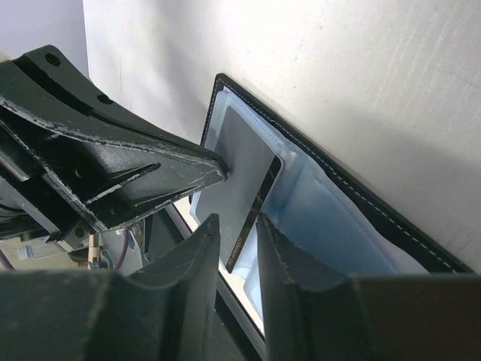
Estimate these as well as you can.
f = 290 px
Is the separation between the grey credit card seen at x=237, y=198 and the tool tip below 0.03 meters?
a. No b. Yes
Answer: b
